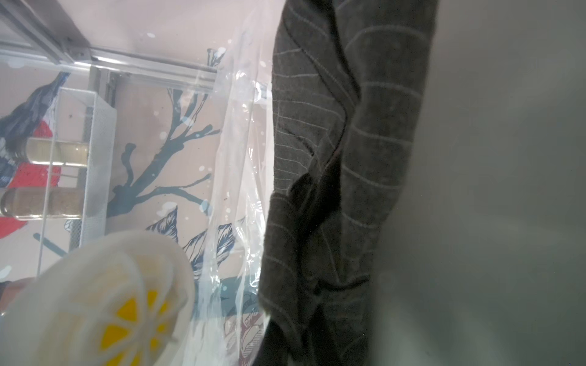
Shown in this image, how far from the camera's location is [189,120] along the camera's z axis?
0.507 metres

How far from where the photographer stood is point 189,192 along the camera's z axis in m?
0.495

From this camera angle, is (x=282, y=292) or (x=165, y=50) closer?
(x=282, y=292)

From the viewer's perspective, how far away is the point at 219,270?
50.2cm

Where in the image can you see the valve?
(110, 301)

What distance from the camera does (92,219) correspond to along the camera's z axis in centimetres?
36.5

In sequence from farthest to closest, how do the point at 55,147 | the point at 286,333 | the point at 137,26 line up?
the point at 137,26, the point at 55,147, the point at 286,333

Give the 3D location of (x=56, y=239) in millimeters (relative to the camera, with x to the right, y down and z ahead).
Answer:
(-468, 108, 405)

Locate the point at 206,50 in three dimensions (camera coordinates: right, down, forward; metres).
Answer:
(-0.187, -0.266, 0.446)

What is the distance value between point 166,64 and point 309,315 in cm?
57.6

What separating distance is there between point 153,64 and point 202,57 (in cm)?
10.9

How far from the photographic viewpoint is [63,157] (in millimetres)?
343

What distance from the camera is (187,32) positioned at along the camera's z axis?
15.97 inches

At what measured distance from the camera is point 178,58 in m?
0.468

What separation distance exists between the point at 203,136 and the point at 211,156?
51 millimetres

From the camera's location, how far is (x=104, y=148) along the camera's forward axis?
1.267 feet

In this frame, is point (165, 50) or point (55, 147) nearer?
point (55, 147)

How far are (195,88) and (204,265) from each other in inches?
16.06
